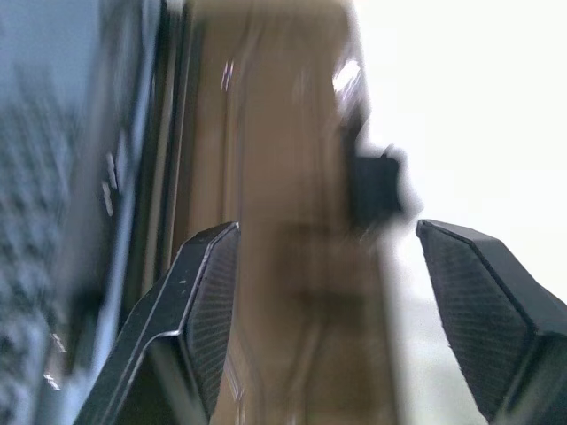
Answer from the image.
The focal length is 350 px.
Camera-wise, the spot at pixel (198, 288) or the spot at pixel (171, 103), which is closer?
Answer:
the spot at pixel (198, 288)
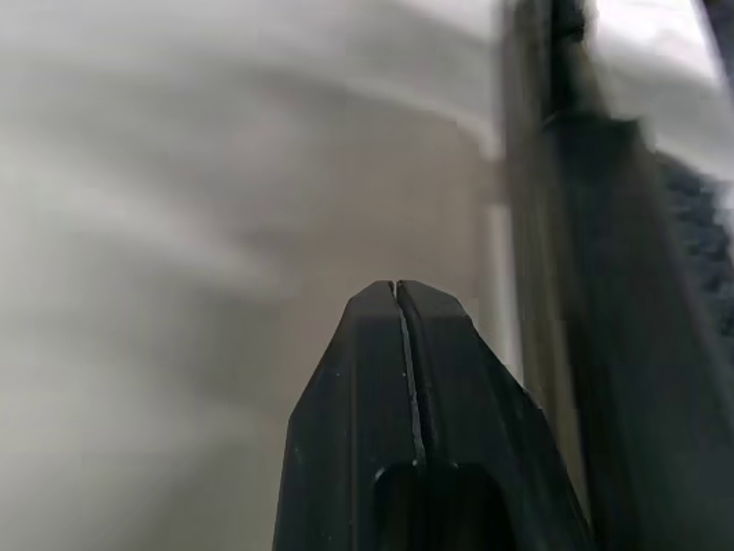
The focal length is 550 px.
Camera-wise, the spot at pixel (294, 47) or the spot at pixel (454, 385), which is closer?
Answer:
the spot at pixel (454, 385)
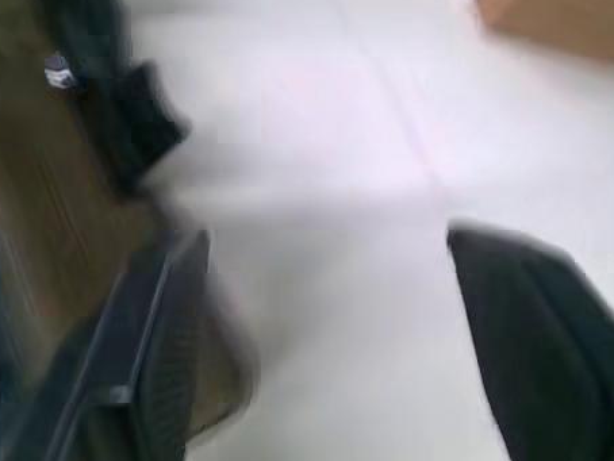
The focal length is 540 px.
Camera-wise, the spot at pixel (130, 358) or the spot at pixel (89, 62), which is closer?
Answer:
the spot at pixel (130, 358)
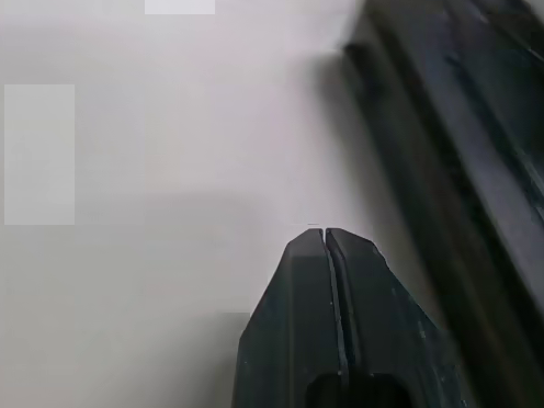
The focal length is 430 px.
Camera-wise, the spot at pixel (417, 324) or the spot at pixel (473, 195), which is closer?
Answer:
the spot at pixel (417, 324)
